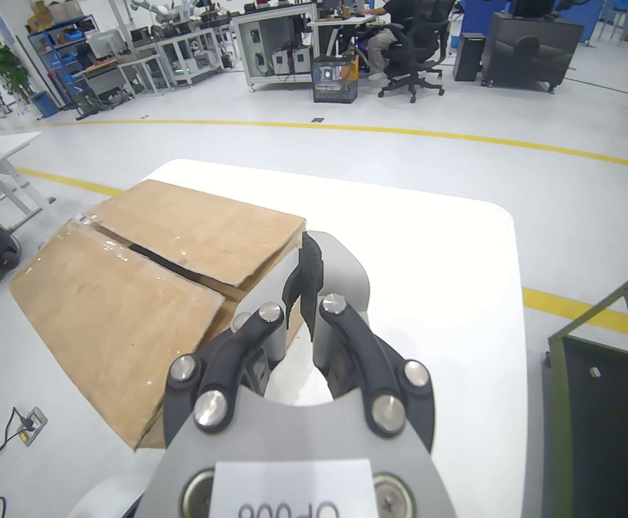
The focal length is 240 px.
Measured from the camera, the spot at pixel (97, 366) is 0.2 m away.
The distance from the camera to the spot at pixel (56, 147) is 3.1 m.
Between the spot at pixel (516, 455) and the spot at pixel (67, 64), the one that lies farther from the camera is the spot at pixel (67, 64).
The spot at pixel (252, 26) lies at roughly 2.9 m from the camera.
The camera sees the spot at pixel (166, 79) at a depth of 4.1 m.
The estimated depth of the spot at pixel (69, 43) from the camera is 3.4 m.
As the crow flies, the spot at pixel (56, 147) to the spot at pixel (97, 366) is 4.8 m.
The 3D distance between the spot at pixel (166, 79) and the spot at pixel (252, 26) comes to 2.3 m.
